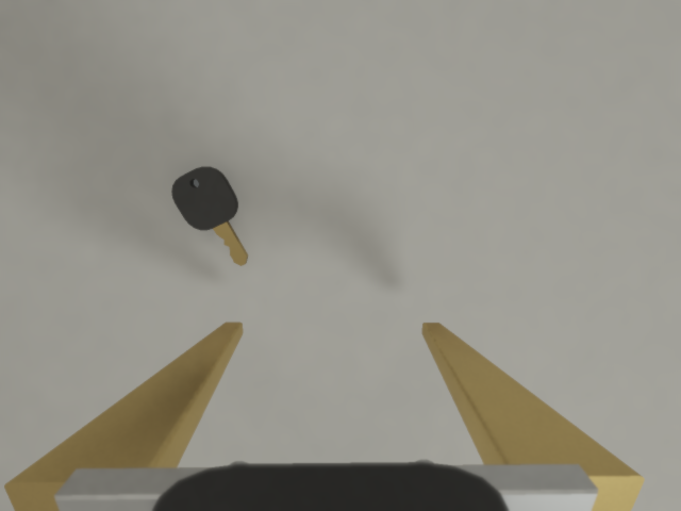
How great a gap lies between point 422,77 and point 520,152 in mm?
53

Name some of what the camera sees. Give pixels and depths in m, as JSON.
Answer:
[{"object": "key", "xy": [210, 207], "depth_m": 0.138}]

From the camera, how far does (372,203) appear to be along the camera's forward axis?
0.139 meters

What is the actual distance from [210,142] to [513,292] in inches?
6.26

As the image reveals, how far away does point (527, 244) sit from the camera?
14.3 cm

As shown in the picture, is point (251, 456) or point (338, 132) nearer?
point (338, 132)

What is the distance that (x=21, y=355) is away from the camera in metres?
0.169

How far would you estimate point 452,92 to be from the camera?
0.124 meters

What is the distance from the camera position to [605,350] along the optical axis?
160 mm

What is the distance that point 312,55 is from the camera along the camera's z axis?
12.1cm

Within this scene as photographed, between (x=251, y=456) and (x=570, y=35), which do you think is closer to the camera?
(x=570, y=35)

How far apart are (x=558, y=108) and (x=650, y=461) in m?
0.217

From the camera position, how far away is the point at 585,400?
6.71 inches

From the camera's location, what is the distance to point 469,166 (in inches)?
5.24

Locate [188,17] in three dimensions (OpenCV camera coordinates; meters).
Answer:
(-0.059, -0.093, 0.118)

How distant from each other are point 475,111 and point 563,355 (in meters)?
0.134

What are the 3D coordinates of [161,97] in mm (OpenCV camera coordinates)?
(-75, -66, 127)

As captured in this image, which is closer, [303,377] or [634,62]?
[634,62]
